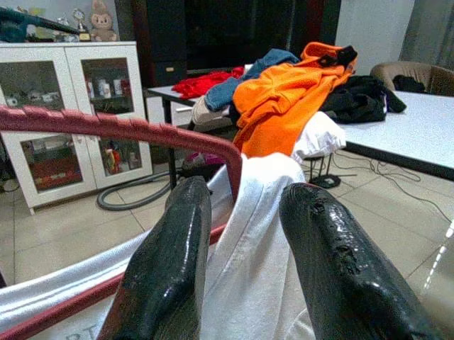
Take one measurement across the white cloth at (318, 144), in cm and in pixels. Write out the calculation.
Actual size ≈ 7.3 cm
Endpoints: (303, 131), (329, 154)
Size in the image = √((329 − 303)² + (154 − 131)²) = 35 px
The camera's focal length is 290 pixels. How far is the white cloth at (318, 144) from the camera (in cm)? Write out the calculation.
Depth = focal length × actual size / size in the image = 290 × 7.3 / 35 = 60.5 cm
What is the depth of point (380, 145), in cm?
53.7
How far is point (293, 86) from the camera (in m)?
0.663
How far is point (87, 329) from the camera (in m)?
0.169
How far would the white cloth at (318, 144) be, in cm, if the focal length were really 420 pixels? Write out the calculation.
Depth = focal length × actual size / size in the image = 420 × 7.3 / 35 = 87.6 cm
